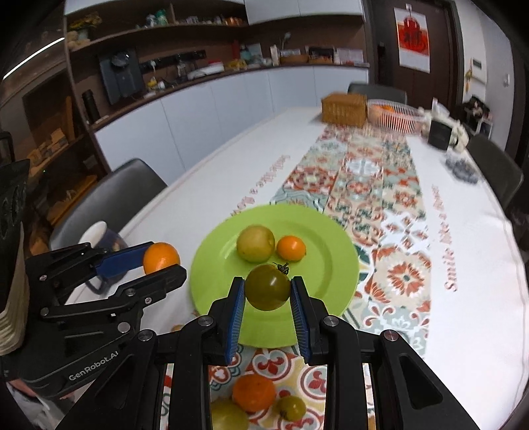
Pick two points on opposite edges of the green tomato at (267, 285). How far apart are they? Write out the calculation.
Real span ≈ 2.9 cm
Opposite edges: (267, 263), (267, 311)
Span in pixels = 311 - 263 = 48 px
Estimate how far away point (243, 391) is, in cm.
13.8
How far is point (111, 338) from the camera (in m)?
0.063
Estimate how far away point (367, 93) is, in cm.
86.7
